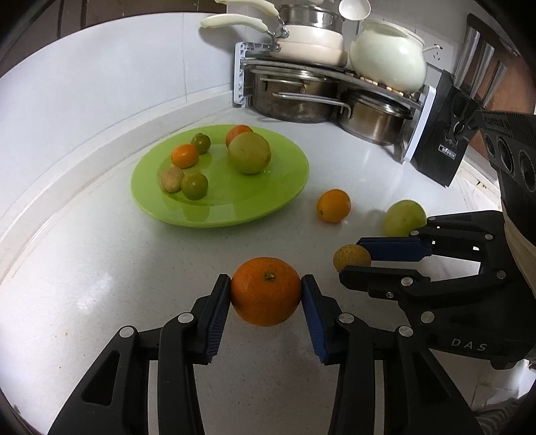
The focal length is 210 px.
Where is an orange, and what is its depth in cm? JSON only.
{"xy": [265, 286], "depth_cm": 10.2}
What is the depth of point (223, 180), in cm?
23.4
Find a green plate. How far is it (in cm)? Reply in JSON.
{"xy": [237, 198], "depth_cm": 21.2}
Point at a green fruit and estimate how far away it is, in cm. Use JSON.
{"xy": [404, 216], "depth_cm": 16.3}
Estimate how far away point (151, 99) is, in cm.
26.8
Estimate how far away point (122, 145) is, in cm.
25.7
